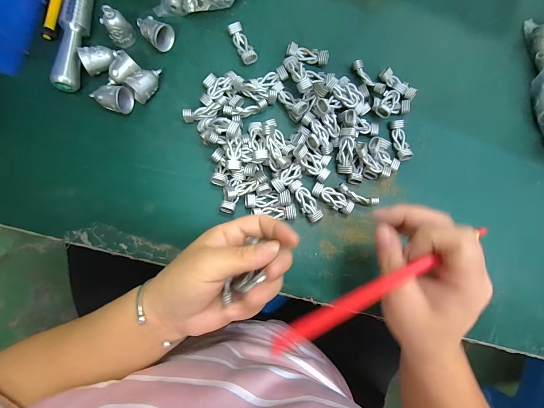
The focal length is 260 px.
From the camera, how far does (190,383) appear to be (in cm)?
20.3

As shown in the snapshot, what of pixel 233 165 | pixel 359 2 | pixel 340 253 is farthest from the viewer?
pixel 359 2

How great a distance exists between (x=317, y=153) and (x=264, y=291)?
0.511ft

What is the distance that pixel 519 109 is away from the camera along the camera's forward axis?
320 mm

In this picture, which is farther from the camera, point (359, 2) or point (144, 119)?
point (359, 2)

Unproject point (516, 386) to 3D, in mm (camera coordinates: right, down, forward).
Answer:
(803, 598, 866)

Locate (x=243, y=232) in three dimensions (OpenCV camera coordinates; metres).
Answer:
(-0.024, 0.024, 0.220)

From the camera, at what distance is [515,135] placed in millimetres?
315

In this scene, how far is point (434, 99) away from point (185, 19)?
0.289 meters

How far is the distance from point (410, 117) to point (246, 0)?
22.6cm

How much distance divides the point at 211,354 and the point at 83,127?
252 mm

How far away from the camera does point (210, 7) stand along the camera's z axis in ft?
0.884

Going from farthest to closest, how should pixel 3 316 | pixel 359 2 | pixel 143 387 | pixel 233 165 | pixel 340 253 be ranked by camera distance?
pixel 3 316, pixel 359 2, pixel 340 253, pixel 233 165, pixel 143 387

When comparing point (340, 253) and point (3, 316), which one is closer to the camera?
point (340, 253)

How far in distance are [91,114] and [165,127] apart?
7.1 centimetres

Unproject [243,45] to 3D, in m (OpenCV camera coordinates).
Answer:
(-0.031, -0.170, 0.283)

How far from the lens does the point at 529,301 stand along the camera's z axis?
0.292m

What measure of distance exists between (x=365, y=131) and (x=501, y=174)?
0.561 ft

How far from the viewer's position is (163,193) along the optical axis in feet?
0.865

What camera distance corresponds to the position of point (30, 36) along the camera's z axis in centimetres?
25.6

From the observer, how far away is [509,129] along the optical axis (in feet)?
1.035

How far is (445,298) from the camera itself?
17.6 cm

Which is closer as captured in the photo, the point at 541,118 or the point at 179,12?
the point at 179,12
